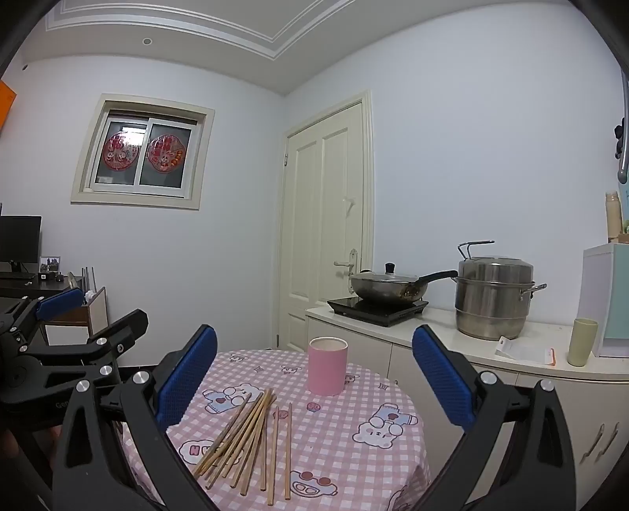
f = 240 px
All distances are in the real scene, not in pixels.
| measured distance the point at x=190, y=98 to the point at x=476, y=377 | 183.2 centimeters |
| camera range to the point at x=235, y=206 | 150.9 centimeters |
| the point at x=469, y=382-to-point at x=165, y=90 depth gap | 104.3 centimeters |
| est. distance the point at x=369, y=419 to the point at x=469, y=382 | 31.5 centimeters |
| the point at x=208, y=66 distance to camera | 122.4 centimeters |
